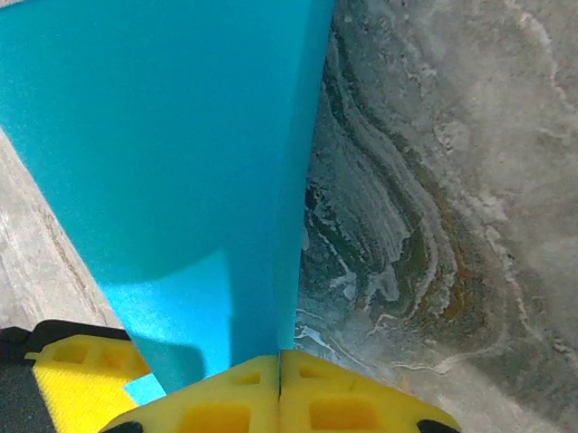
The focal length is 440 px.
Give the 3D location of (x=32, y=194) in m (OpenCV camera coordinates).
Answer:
(-0.174, -0.015, 0.289)

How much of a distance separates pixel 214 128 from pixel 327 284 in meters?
0.053

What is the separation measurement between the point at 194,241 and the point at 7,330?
0.276 ft

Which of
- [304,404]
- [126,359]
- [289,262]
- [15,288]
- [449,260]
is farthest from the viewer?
[15,288]

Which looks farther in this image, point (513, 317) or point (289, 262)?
point (289, 262)

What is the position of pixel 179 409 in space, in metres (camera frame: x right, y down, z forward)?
(-0.017, 0.030, 0.068)

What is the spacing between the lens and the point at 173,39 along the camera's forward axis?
3.22 inches

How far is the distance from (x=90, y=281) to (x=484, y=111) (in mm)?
233

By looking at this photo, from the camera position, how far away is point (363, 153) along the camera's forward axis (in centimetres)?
10.0

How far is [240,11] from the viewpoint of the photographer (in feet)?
0.263

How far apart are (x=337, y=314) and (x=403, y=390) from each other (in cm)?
2.4

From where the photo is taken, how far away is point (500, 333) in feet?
0.290

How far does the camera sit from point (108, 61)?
8.4cm

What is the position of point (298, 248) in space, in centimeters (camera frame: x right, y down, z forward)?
(0.3, 0.9, 11.9)

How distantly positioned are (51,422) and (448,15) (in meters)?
0.154

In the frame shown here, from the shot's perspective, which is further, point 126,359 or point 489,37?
point 126,359

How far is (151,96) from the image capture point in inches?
3.41

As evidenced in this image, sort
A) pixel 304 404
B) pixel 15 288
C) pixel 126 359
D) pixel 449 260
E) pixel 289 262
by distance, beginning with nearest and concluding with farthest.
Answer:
pixel 304 404 < pixel 449 260 < pixel 289 262 < pixel 126 359 < pixel 15 288

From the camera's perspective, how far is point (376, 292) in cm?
10.8

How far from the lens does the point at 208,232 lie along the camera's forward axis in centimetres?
10.0

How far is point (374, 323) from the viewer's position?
110 millimetres

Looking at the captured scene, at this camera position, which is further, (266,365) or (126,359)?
(126,359)
